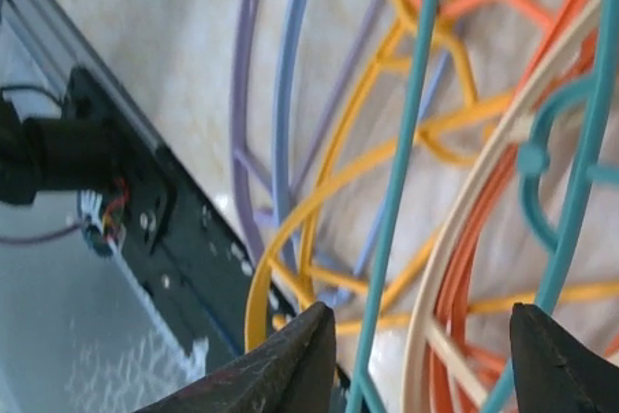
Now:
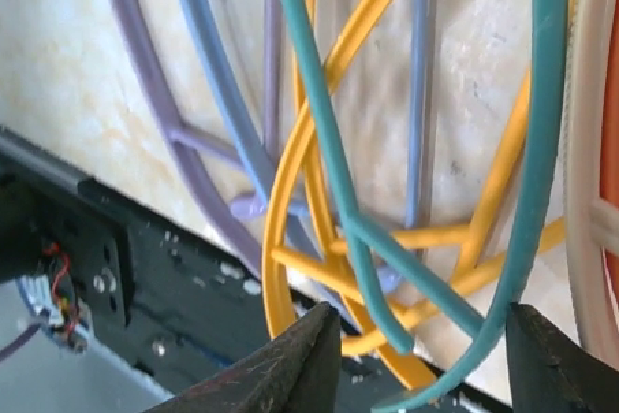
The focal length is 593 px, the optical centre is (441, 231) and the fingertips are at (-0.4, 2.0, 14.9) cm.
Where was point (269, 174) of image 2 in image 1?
[286, 209]
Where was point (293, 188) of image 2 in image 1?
[297, 225]
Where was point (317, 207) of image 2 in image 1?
[306, 241]
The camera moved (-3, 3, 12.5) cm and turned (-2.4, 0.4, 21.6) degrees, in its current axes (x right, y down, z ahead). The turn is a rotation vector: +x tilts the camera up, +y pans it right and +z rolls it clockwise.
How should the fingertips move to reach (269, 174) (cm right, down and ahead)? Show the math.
In image 1: (286, 209)
Lens distortion: small
Corrected for the turn = (286, 209) rotated by (2.4, -0.4, -21.6) degrees = (280, 244)
Shift in y = 244 - 174 = 70 px
Pixels from centre = 244 - 231 = 13 px
Depth = (focal length * move down - pixels from centre * move ahead) / shift = (593 * 3 - 13 * 12.5) / 70 = (1779 - 162.5) / 70 = 1616.5 / 70 = 23.1 cm
Right of the camera = (x - centre x) * depth / focal length = (269 - 441) * 23.1 / 593 = -6.7 cm
Down from the camera = (y - centre y) * depth / focal length = (174 - 231) * 23.1 / 593 = -2.2 cm
Offset = (right, down, depth) - fingertips = (-6.7, -2.2, 23.1) - (-0.4, 2.0, 14.9) = (-6.3, -4.2, 8.2) cm
Between the fingers? no
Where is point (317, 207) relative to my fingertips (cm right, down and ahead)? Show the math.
In image 1: (306, 241)
Lens distortion: small
Corrected for the turn = (306, 241) rotated by (2.4, -0.4, -21.6) degrees = (310, 267)
Shift in y = 267 - 207 = 60 px
Pixels from centre = 267 - 231 = 36 px
Depth = (focal length * move down - pixels from centre * move ahead) / shift = (593 * 3 - 36 * 12.5) / 60 = (1779 - 450) / 60 = 1329 / 60 = 22.1 cm
Right of the camera = (x - centre x) * depth / focal length = (317 - 441) * 22.1 / 593 = -4.6 cm
Down from the camera = (y - centre y) * depth / focal length = (207 - 231) * 22.1 / 593 = -0.9 cm
Offset = (right, down, depth) - fingertips = (-4.6, -0.9, 22.1) - (-0.4, 2.0, 14.9) = (-4.2, -2.9, 7.2) cm
Between the fingers? no
